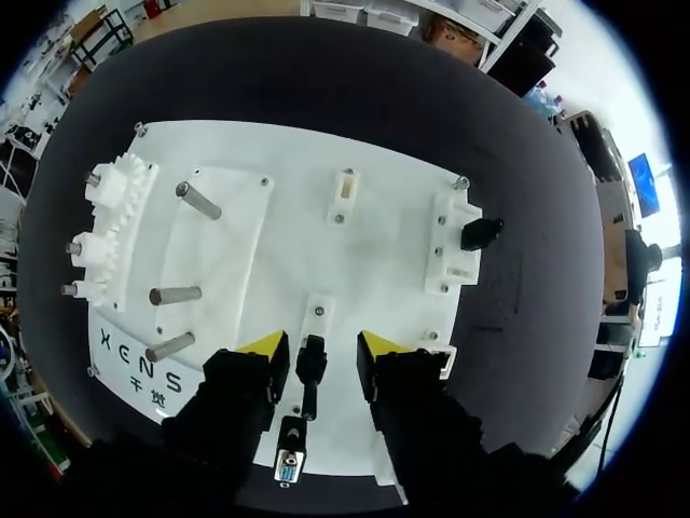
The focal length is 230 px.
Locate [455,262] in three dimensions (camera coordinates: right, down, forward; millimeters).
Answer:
(73, 6, 121)

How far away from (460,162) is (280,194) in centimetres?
15.0

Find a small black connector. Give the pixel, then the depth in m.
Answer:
(312,362), 0.090 m

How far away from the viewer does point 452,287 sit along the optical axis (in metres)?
0.138

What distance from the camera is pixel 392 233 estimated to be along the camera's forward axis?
0.140 meters

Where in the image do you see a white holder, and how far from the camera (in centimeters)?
(452,256), 12.2 centimeters

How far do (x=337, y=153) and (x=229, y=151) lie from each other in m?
0.076

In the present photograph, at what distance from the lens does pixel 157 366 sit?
112 mm

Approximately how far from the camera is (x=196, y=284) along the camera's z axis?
120 mm

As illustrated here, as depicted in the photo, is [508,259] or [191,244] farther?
[508,259]

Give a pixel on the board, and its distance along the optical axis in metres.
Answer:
(270, 233), 0.133 metres

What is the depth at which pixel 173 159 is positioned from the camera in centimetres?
13.3

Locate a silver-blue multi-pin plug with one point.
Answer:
(288, 465)

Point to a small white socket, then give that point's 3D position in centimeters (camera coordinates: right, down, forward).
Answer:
(346, 185), at (0.8, -3.9, 12.8)

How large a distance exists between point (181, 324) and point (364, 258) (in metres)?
0.123

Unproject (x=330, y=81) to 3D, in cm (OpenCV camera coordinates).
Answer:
(-0.2, -15.0, 16.0)

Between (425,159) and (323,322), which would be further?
(425,159)

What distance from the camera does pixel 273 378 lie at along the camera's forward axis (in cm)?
7.4

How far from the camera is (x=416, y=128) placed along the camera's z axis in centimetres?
16.1

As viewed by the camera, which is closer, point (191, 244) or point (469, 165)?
point (191, 244)

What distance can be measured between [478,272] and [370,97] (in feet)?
0.529

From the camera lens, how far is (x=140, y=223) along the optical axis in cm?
12.4
